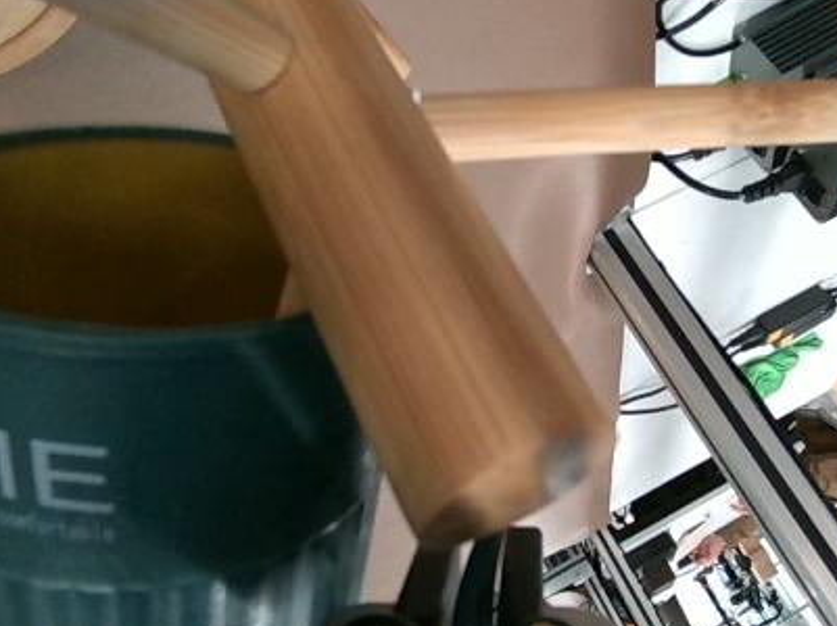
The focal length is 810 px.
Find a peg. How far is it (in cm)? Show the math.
Position in the image: (694, 117)
Edge pixels: (680, 86), (683, 150)
Size in the image = sqrt((683 - 680)^2 + (150 - 86)^2) = 64 px
Physical size ≈ 1.2 cm
Depth = focal length * physical size / size in the image = 810 * 1.2 / 64 = 15.2 cm
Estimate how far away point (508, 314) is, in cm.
8.6
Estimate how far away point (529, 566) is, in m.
0.14
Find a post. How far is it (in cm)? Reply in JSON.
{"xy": [360, 268], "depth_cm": 8.9}
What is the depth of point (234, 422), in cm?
10.6
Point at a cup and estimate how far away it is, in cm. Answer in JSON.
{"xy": [88, 455], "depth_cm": 10.1}
